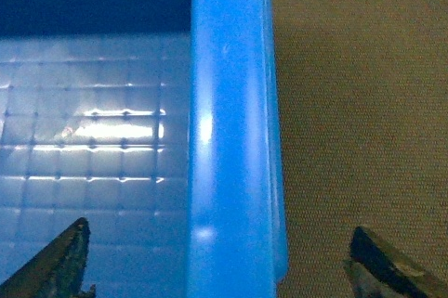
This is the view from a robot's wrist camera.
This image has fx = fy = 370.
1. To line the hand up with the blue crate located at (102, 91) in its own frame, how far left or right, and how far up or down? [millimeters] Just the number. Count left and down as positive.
(64, 27)
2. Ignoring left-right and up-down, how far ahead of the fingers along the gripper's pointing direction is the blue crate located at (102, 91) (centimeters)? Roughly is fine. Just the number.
16
